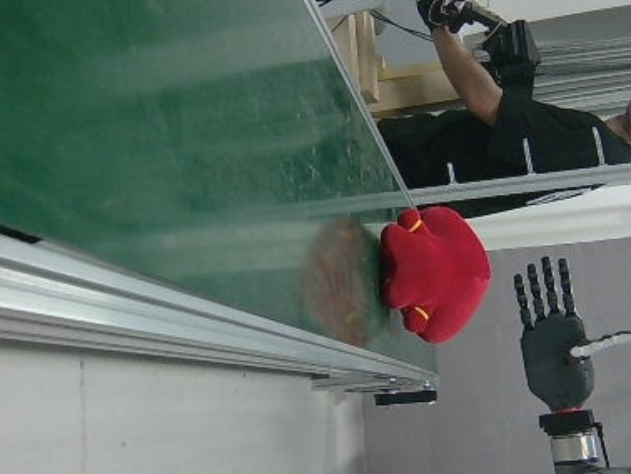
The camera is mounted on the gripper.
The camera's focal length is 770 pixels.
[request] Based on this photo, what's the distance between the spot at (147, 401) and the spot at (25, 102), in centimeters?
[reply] About 52.4 cm.
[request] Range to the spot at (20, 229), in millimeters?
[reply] About 203 mm.
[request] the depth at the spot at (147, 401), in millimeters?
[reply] About 697 mm.
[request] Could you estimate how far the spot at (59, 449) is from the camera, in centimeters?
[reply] About 55.1 cm.
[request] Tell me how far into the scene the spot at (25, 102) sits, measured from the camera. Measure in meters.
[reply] About 0.214 m.
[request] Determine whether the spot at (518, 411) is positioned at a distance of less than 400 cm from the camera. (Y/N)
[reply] Y.
